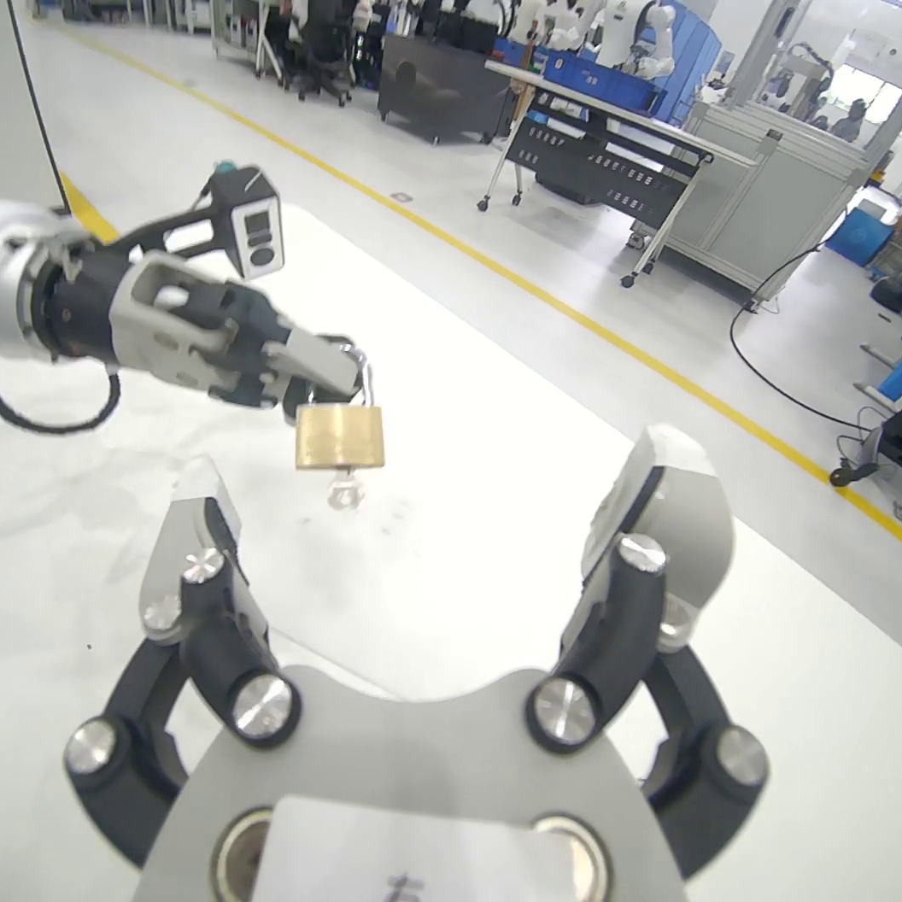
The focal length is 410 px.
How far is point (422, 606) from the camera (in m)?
0.296
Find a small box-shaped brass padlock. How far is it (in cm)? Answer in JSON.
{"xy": [336, 436], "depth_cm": 20.1}
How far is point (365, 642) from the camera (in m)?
0.274
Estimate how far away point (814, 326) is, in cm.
264.4
